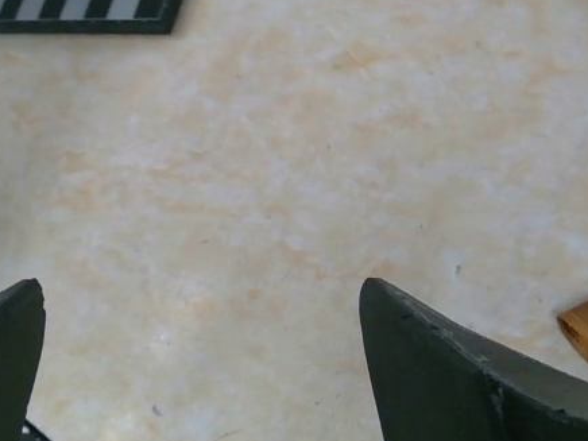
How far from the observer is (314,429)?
1.533ft

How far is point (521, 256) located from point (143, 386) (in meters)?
0.333

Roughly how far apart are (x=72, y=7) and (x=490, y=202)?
0.518 meters

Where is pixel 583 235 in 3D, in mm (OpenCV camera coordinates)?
(213, 11, 465)

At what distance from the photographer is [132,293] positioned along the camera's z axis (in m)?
0.547

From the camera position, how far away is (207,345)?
20.16 inches

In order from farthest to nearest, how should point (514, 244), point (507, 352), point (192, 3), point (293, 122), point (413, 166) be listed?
point (192, 3), point (293, 122), point (413, 166), point (514, 244), point (507, 352)

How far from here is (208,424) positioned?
1.606 ft

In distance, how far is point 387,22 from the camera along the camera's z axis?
22.41 inches

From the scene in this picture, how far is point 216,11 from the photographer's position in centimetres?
63.1

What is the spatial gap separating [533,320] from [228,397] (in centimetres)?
24.5

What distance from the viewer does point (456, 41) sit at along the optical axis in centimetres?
54.4

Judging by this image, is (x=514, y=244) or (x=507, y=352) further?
(x=514, y=244)

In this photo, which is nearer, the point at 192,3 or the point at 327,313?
the point at 327,313

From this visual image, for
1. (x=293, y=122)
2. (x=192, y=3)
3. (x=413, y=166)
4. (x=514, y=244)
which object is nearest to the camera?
(x=514, y=244)

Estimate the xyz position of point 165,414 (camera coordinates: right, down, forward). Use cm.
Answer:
(-11.3, 16.9, 50.1)

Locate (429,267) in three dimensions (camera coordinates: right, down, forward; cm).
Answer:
(10.6, 3.7, 48.6)

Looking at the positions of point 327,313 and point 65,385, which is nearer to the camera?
point 327,313

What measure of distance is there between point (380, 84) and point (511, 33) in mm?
118

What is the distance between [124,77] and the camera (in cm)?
63.7

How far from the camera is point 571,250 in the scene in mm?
464

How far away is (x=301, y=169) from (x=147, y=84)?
0.695 feet

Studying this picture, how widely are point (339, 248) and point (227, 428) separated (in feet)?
0.581
